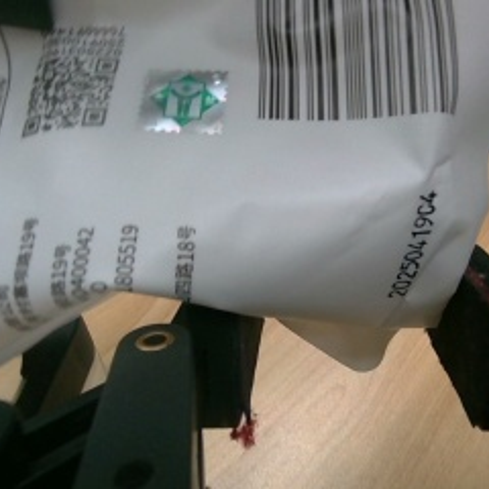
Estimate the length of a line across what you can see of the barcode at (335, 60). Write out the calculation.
True size ~ 2.6 cm
Edges: (259, 60), (455, 60)
Apparent size = 455 - 259 = 196 px
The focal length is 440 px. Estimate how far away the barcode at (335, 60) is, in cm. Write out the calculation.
Distance = focal length * true size / apparent size = 440 * 2.6 / 196 = 5.8 cm
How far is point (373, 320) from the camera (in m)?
0.07
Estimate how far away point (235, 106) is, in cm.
6.1
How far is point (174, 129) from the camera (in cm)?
6.1
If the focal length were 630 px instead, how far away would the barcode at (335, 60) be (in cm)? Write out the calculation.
Distance = focal length * true size / apparent size = 630 * 2.6 / 196 = 8.4 cm
